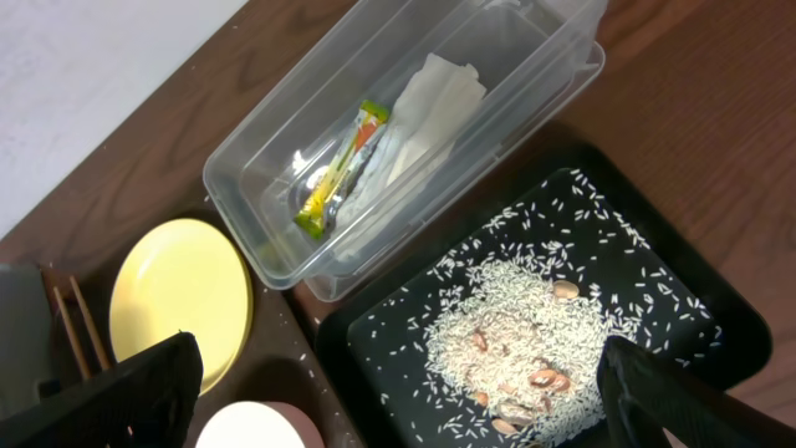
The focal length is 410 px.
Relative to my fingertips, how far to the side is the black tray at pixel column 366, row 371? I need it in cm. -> Left 2.6 cm
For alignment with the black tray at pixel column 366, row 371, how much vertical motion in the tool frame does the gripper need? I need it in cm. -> Down 19.7 cm
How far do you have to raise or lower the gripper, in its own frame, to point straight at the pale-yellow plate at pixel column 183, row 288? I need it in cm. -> Down 17.4 cm
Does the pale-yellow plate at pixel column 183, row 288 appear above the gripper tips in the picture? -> Yes
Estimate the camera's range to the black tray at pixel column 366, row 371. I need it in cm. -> 35.6 cm
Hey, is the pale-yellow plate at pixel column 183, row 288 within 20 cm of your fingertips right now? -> No
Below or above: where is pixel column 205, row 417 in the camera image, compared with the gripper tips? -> Below
